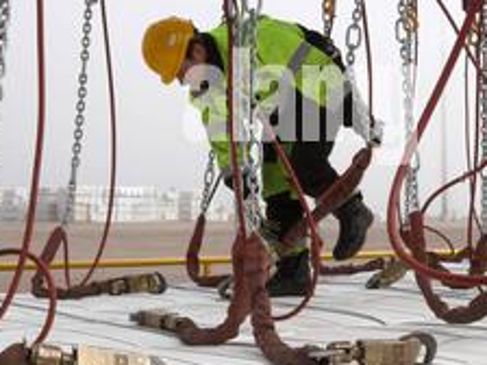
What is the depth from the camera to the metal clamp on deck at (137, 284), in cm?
489.1
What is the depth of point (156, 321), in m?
3.50
